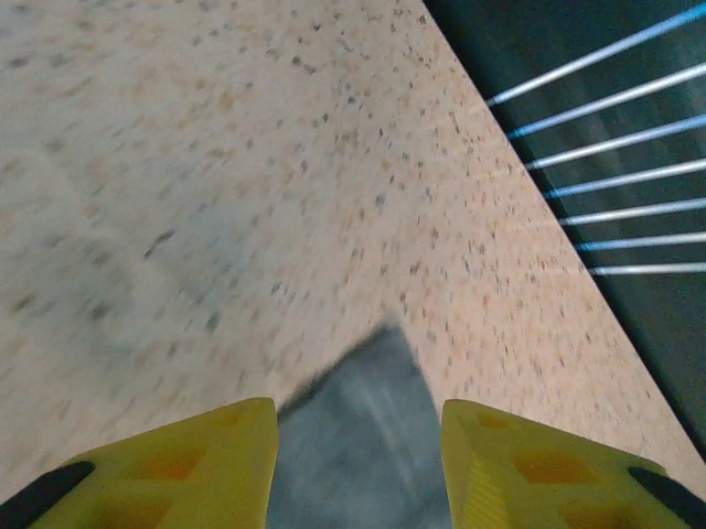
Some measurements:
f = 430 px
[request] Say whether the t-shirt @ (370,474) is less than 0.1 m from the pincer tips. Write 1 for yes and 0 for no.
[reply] 1
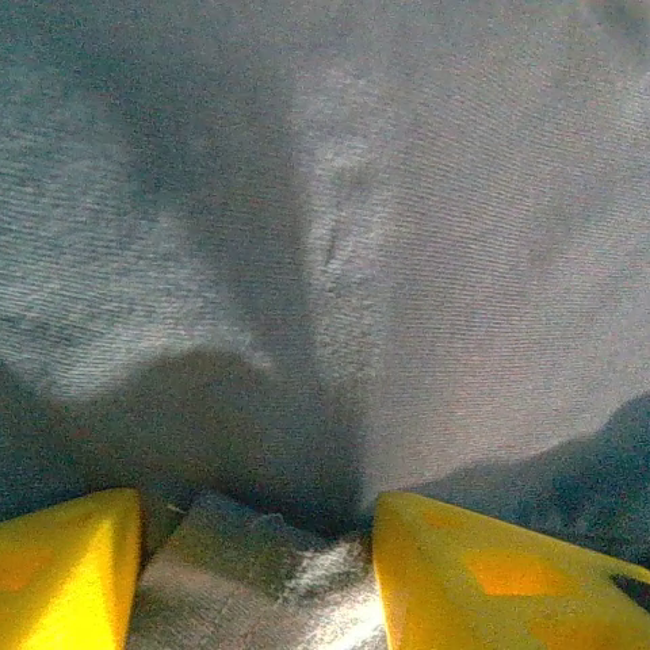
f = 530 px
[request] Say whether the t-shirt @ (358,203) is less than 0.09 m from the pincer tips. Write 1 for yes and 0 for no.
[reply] 1
